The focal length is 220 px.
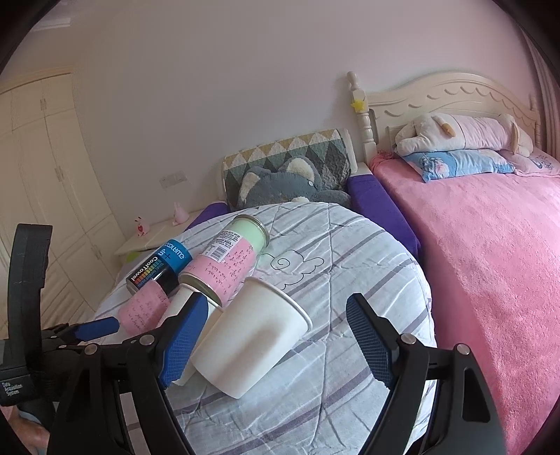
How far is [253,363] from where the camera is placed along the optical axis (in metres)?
0.138

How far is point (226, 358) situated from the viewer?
135 mm

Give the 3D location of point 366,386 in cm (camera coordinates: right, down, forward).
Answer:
(7.0, 11.2, 12.7)

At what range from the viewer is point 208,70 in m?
0.960

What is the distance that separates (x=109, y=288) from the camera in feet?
5.062

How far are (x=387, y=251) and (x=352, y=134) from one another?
1.043m

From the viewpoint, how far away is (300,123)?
3.549 ft

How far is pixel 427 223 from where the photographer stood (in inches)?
19.81

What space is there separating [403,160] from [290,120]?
65.8 centimetres

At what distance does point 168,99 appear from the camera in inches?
42.62

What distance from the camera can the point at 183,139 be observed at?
4.045 feet

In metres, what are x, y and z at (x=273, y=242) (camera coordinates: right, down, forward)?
(-0.004, 0.004, 0.355)

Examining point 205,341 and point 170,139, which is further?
point 170,139

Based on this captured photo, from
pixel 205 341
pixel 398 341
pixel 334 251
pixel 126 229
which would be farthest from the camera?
pixel 126 229

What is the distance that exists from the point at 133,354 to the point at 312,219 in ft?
1.157

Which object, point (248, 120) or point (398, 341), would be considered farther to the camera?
point (248, 120)

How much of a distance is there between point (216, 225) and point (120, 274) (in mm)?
1195

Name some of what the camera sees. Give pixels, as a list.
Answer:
- pink bed (490,266)
